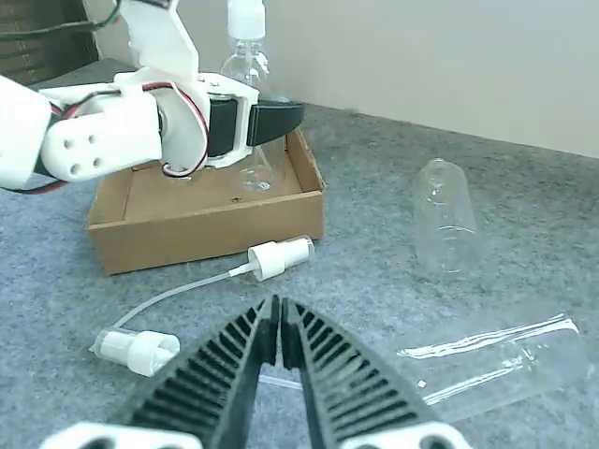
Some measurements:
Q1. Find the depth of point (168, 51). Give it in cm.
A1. 20.7 cm or so.

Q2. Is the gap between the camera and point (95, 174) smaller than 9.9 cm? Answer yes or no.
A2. No.

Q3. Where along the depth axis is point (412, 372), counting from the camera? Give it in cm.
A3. Roughly 22.1 cm from the viewpoint.

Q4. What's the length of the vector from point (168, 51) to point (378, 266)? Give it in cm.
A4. I'd say 17.9 cm.

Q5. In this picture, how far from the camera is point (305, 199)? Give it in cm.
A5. Depth: 28.0 cm.

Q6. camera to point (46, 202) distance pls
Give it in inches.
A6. I'd say 14.1 in.

